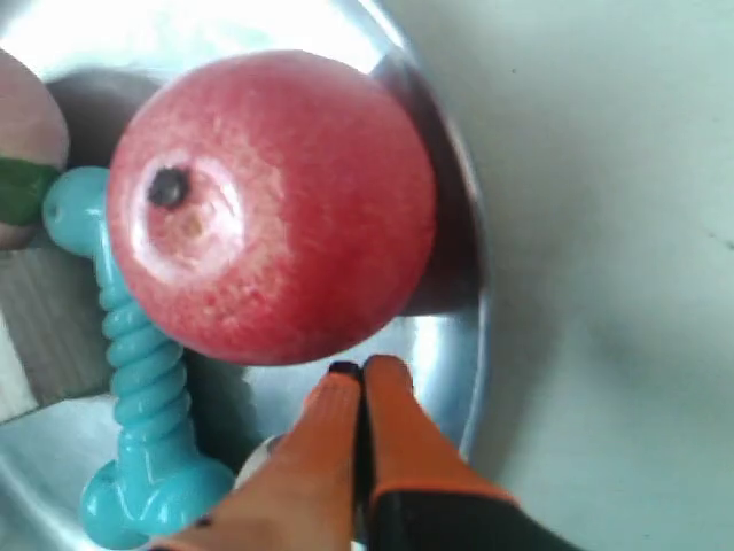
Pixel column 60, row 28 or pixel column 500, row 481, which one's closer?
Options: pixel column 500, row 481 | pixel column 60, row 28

pixel column 500, row 481

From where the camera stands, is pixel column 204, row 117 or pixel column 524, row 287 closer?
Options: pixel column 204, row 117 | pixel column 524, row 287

pixel column 204, row 117

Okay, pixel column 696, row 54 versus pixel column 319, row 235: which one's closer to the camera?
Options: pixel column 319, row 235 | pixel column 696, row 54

pixel column 319, row 235

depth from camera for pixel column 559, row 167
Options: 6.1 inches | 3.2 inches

6.1 inches

